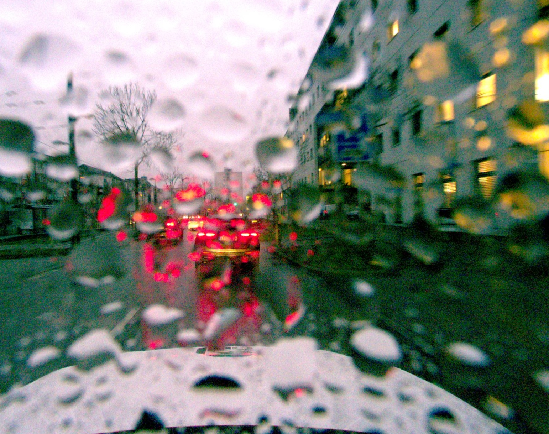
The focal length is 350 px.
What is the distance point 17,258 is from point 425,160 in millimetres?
20555

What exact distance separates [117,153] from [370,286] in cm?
2535

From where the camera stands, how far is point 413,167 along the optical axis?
72.7 feet

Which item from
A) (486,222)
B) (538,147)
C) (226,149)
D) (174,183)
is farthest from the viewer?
(226,149)

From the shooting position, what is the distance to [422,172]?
21.8 m

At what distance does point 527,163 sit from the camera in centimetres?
1394

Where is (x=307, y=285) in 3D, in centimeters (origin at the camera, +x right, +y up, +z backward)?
(66, -148, -783)

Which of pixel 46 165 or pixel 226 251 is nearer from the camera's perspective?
pixel 226 251

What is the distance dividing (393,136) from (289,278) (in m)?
18.8

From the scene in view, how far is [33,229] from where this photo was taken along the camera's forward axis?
27.6 metres

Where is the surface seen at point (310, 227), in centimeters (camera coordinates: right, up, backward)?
(239, -78, -2597)

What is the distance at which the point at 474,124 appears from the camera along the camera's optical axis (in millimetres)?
16651

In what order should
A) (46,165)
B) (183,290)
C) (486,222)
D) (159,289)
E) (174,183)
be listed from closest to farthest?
(159,289) → (183,290) → (486,222) → (174,183) → (46,165)

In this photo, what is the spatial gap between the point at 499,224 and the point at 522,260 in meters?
6.74

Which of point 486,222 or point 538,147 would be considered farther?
point 486,222

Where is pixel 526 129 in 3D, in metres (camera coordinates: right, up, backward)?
(8.79, 3.10, -13.98)

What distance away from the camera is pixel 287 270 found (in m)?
9.43

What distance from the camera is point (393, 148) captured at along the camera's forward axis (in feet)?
81.0

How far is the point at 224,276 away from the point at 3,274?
6.18 meters

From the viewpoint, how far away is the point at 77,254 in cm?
1334

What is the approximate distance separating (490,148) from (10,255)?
19.5m

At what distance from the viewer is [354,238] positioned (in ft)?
50.4
